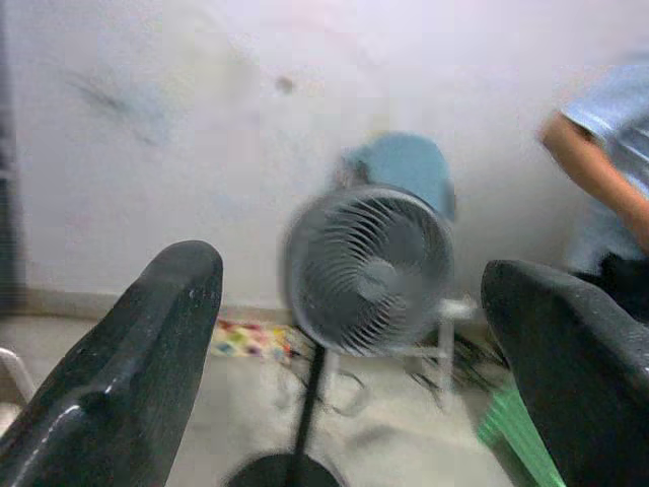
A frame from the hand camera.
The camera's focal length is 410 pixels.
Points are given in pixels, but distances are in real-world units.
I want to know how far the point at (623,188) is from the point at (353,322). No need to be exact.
~60 cm
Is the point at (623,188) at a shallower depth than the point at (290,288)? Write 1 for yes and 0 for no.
0
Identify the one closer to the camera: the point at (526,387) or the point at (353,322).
The point at (526,387)
